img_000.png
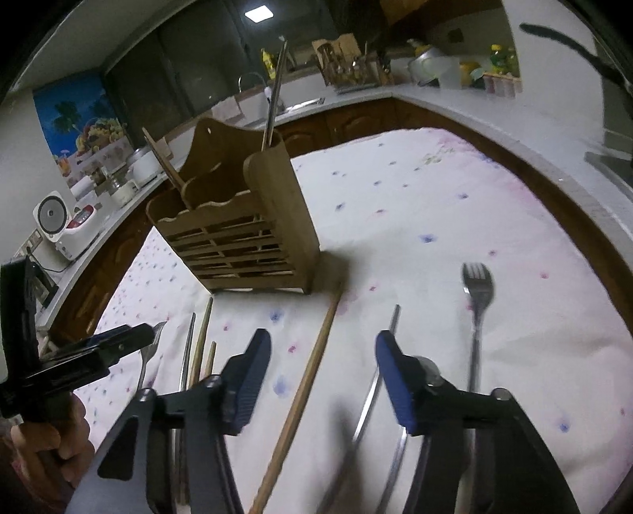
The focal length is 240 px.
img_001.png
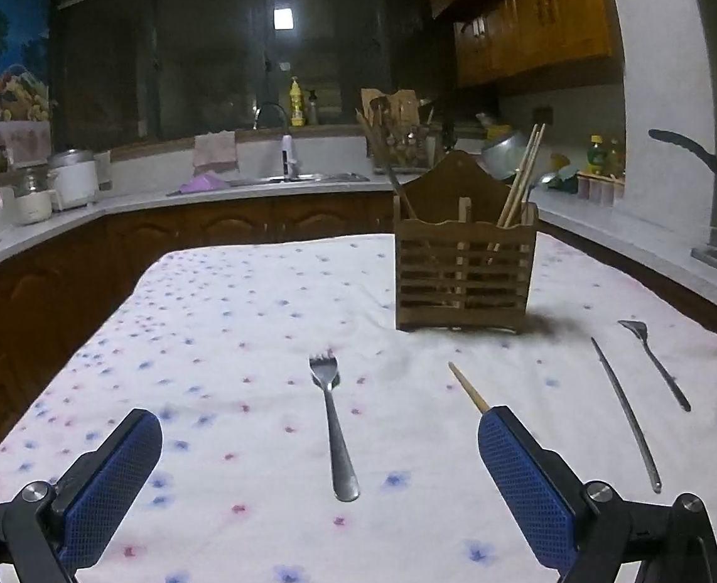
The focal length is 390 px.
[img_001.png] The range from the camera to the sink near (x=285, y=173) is 1730 mm.
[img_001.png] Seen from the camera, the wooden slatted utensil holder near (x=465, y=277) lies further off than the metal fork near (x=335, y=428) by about 118 mm.
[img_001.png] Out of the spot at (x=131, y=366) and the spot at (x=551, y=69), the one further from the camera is the spot at (x=551, y=69).
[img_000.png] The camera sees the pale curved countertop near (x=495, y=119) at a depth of 335 mm.
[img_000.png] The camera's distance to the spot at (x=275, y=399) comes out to 170 mm.
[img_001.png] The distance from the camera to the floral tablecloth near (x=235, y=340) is 378 mm.
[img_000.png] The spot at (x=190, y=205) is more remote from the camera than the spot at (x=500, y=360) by 52 mm.
